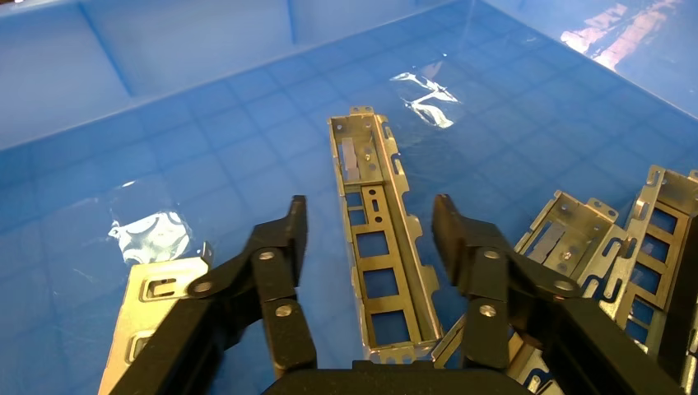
Operator: In this picture, how far from the camera is the spot at <504, 162>? (in inches)
Robot: Roughly 8.6 inches from the viewpoint.
Operator: So how far away from us is the spot at <201, 193> in this picture? (in inches)
Robot: Around 8.0 inches.
Operator: Estimate depth: the spot at <495, 136>. (in inches)
Robot: 9.1 inches or so.
